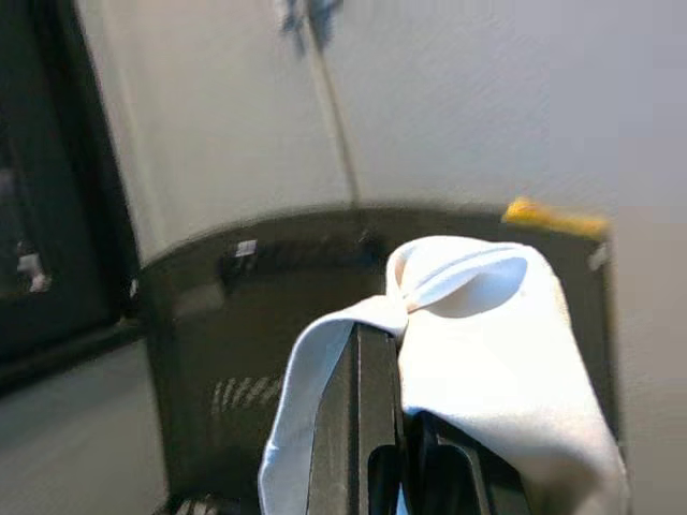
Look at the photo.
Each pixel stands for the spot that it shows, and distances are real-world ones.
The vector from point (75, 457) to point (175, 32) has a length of 0.578 m.
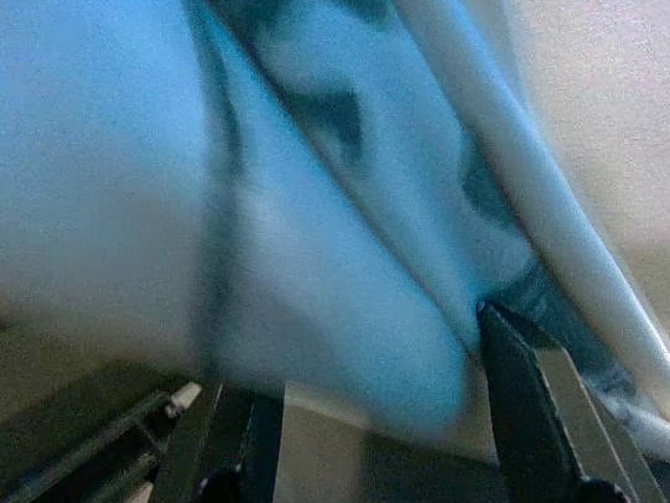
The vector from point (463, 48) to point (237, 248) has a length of 0.044 m.
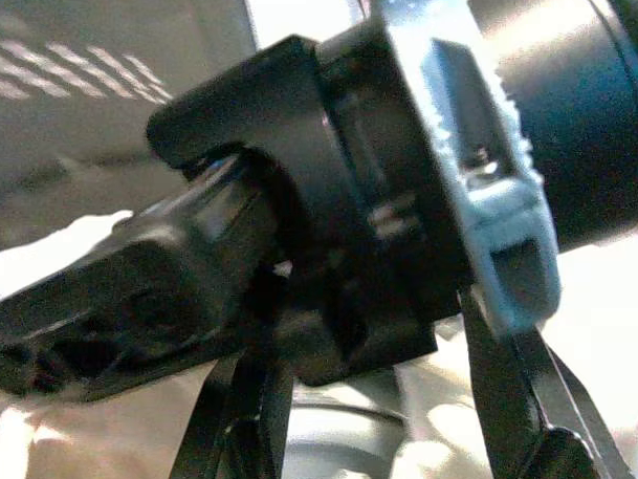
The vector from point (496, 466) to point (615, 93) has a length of 0.066 m.
